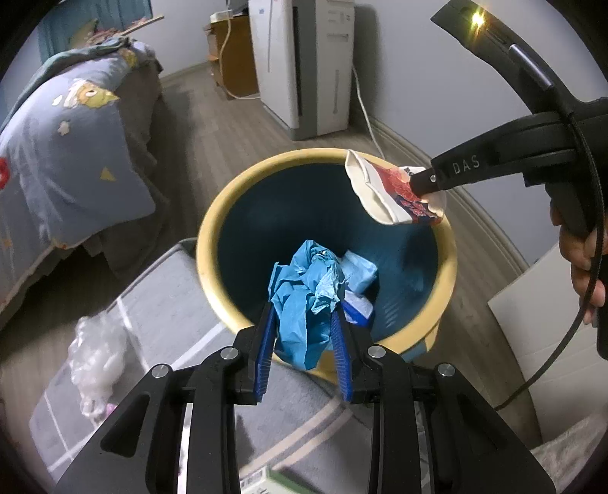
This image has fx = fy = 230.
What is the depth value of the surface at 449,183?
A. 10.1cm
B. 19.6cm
A

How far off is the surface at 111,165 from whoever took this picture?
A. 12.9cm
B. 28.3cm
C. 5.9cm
B

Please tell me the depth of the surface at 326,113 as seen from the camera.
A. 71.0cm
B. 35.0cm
A

